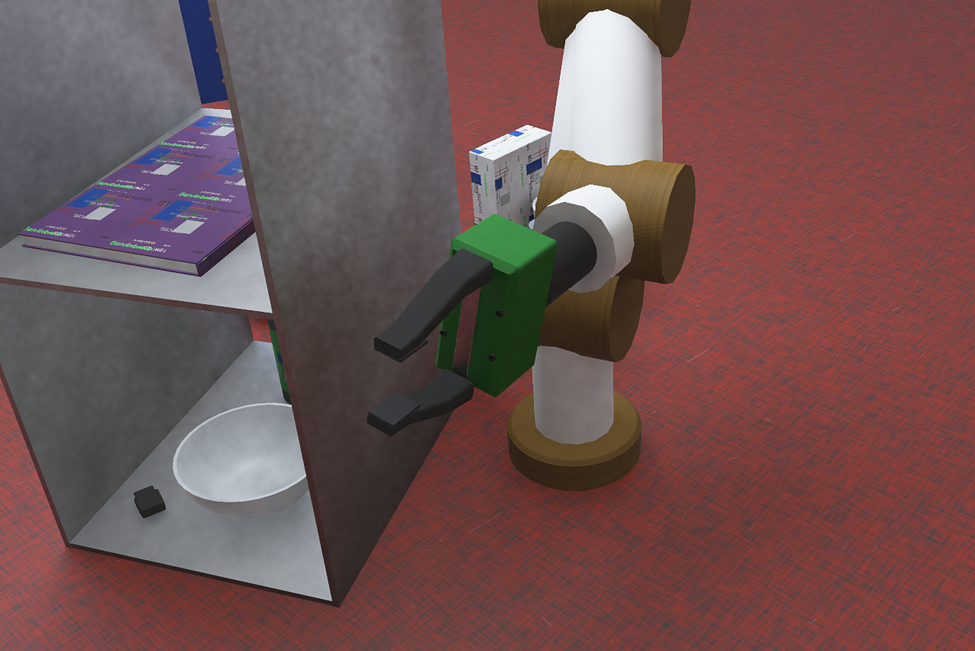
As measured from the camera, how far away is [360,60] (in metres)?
0.750

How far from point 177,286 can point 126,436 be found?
295 millimetres

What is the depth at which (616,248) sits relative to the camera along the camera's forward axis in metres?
0.755

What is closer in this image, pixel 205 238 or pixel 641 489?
pixel 205 238

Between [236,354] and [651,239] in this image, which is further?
[236,354]

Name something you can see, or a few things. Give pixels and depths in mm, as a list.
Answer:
- plug [148, 501]: 929 mm

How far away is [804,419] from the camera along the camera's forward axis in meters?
0.988

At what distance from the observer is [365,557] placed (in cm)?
86.8

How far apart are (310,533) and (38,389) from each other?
248mm

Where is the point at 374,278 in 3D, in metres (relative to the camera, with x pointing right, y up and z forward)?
(-0.087, 0.036, 0.818)

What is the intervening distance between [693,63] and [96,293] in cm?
131.9

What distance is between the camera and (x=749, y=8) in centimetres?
205.2

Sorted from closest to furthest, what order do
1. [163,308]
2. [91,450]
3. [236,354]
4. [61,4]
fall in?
[61,4], [91,450], [163,308], [236,354]

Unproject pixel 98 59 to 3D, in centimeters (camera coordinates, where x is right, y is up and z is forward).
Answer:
(-31.8, 21.8, 86.7)

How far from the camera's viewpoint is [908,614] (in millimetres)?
788

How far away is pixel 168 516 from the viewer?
36.43 inches

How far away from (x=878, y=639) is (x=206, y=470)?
57.1 cm

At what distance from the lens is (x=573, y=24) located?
2.750 ft
